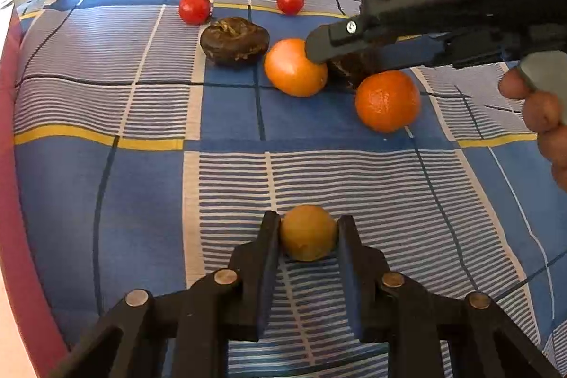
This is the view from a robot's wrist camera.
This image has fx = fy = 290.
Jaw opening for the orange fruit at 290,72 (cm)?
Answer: 2.5
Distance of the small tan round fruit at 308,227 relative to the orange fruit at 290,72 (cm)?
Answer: 9.2
